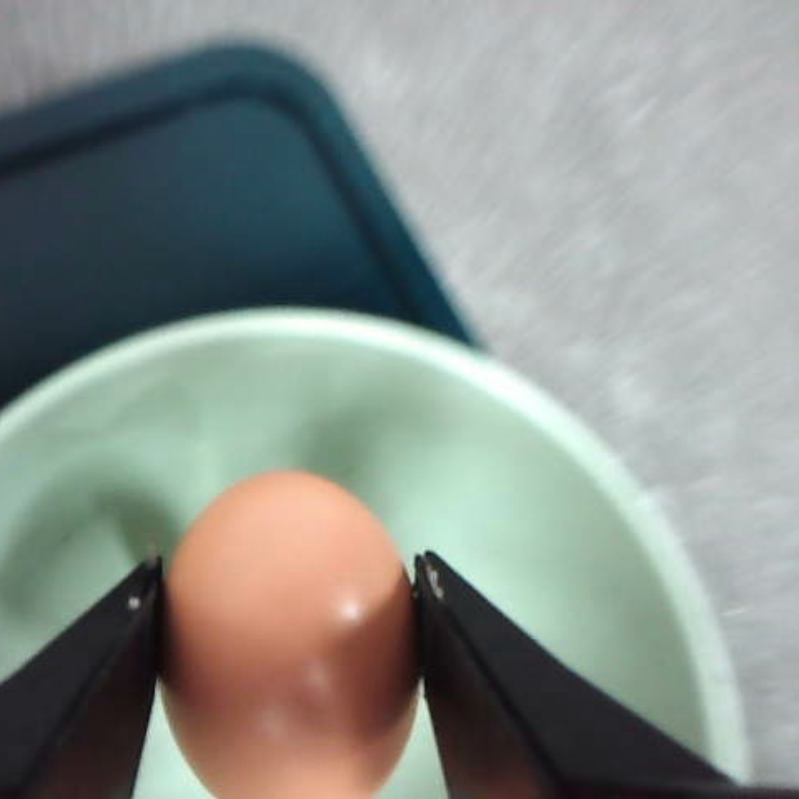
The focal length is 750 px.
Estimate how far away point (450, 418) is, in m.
0.139
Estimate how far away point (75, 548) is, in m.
0.149
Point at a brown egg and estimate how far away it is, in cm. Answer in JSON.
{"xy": [292, 669], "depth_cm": 9.8}
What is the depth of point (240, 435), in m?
0.150
